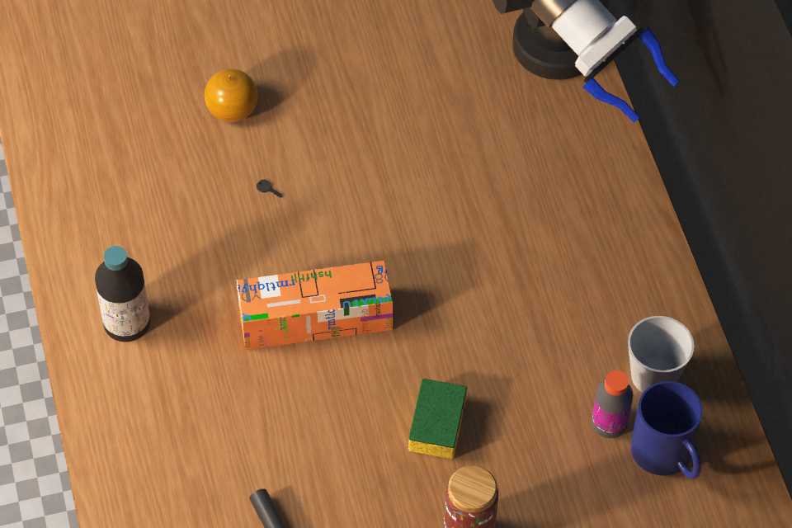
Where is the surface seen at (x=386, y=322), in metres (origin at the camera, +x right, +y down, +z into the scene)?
(-0.013, 0.079, 2.960)

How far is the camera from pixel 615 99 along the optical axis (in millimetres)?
2837

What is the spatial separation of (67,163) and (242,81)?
276 mm

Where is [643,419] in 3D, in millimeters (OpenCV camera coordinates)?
(313, 197, 2785)

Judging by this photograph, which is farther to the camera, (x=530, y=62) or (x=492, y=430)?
(x=530, y=62)

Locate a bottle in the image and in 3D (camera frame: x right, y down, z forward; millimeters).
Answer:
[122, 296], at (-357, 43, 2871)

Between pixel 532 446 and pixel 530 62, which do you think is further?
pixel 530 62

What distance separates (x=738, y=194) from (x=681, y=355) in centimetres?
23.4

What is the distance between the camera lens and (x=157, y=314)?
2.989 m

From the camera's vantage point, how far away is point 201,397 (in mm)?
2918

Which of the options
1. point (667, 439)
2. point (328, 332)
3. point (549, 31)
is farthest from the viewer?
point (549, 31)

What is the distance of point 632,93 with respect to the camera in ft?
11.033

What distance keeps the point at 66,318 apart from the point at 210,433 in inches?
10.67

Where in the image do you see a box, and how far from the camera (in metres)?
[315,304], 2.916 metres

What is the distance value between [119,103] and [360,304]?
53.1 centimetres

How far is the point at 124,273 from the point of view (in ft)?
9.379

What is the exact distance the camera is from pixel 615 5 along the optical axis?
3350 millimetres

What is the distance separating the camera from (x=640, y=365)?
285.6 cm

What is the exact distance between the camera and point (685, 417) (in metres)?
2.862
